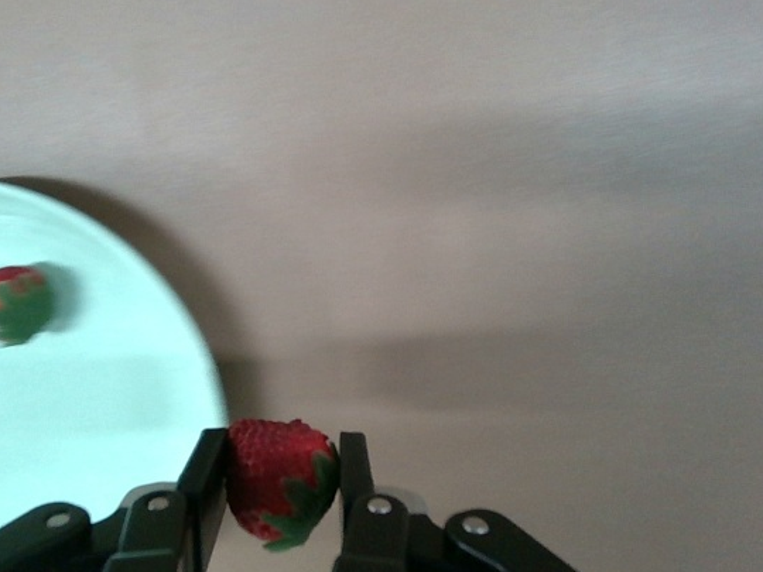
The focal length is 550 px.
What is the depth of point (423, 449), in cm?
23.6
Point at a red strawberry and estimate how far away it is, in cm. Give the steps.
Position in the image: (281, 463)
Opposite edges: (282, 422), (282, 548)
Apparent size = 548 − 422 = 126 px
Real size ≈ 3.2 cm
Depth = focal length × real size / apparent size = 550 × 3.2 / 126 = 14.0 cm
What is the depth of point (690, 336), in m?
0.215
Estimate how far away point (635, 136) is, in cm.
20.0
